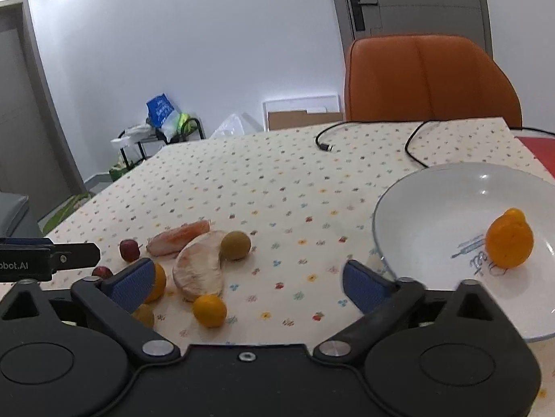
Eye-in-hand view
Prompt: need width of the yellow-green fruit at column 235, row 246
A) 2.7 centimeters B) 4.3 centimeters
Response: A

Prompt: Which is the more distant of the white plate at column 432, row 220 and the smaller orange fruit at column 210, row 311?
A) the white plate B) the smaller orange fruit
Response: A

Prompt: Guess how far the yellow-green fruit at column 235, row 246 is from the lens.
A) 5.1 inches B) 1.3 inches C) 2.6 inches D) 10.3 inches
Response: D

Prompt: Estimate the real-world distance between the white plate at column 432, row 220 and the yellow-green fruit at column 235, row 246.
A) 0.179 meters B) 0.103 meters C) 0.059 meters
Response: A

